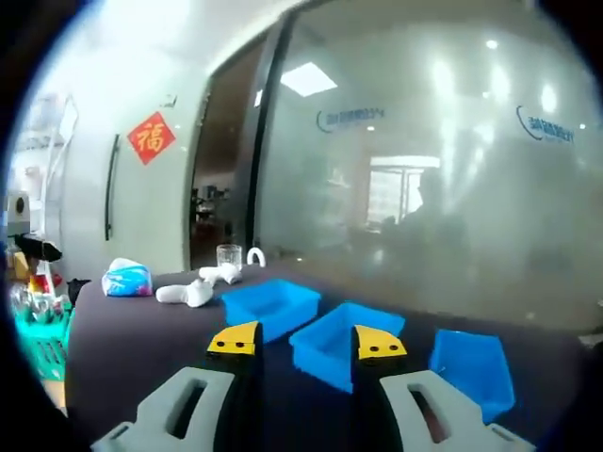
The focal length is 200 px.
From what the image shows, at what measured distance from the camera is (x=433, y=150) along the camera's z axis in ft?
1.328

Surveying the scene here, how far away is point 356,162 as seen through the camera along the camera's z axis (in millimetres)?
538

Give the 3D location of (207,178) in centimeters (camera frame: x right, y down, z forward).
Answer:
(-76.5, -39.9, 129.1)

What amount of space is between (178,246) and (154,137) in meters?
0.921

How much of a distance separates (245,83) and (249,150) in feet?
2.275

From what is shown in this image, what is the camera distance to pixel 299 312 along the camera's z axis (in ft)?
1.109

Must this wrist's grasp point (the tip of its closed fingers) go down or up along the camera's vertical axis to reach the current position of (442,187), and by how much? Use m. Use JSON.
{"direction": "up", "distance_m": 0.165}

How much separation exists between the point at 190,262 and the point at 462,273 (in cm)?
175.2

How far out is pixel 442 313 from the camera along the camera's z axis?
0.398 meters

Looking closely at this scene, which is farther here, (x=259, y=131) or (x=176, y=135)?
(x=176, y=135)

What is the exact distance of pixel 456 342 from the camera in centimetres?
21.6

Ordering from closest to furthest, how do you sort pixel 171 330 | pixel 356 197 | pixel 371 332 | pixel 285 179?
pixel 371 332
pixel 171 330
pixel 356 197
pixel 285 179

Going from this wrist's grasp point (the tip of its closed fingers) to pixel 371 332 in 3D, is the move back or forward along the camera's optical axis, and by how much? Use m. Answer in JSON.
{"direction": "back", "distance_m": 0.037}

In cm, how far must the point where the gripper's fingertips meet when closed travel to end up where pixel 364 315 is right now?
23.8

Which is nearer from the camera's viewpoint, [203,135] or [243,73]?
[243,73]

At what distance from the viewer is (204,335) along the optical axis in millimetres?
268

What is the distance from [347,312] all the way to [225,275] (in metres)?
0.346

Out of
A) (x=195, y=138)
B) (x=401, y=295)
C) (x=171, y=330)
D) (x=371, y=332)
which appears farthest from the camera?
(x=195, y=138)

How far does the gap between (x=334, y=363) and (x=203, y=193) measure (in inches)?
59.52

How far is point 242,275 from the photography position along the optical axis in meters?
0.595

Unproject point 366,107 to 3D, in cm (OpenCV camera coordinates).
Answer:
(16.6, -37.6, 50.0)

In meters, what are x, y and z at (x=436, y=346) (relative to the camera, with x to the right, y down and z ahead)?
(0.177, 0.161, 0.209)

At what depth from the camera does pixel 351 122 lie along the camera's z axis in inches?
21.06

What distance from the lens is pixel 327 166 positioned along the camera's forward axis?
1.961ft

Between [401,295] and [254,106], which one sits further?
[254,106]

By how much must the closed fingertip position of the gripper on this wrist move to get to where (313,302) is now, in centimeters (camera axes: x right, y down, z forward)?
(-0.8, 7.9, 23.9)

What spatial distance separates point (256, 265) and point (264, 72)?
2.933 ft
